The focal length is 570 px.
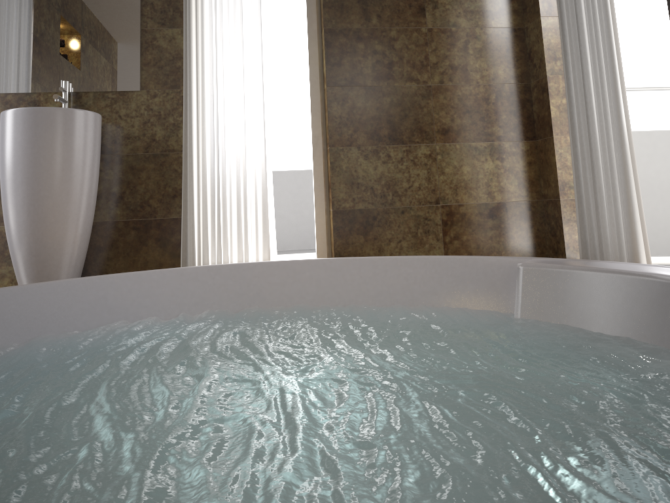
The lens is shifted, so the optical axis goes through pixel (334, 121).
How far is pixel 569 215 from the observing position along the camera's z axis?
10.4 ft

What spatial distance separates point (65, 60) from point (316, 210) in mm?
1632

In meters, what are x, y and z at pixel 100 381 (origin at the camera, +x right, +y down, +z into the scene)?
(-0.42, 0.47, 1.02)

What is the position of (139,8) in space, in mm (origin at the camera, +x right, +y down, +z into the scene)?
(-1115, -645, 3229)

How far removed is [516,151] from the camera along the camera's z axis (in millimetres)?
3408

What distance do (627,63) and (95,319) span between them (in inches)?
116

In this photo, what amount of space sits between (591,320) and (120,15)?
284 cm

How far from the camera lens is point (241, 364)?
1.09 meters

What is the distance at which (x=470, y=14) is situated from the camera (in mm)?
3508

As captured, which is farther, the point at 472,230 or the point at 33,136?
the point at 472,230

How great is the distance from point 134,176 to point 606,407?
2.74 m

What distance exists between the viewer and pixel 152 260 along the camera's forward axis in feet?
9.95

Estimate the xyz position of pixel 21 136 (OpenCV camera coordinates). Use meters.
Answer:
(-1.45, 0.07, 2.63)

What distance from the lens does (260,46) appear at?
10.7 feet

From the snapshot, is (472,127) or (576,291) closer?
(576,291)

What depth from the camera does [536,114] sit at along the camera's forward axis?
3423 millimetres

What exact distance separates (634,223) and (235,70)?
2152mm

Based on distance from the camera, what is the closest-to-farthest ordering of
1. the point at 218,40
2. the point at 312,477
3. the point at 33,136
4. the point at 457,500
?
the point at 457,500
the point at 312,477
the point at 33,136
the point at 218,40

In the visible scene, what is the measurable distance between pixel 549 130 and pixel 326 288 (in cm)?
204

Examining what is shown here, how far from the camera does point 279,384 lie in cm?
93

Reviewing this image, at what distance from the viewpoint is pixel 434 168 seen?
131 inches

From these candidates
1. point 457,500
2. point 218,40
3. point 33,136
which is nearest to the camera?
point 457,500

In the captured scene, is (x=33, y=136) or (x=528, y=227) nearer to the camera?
(x=33, y=136)
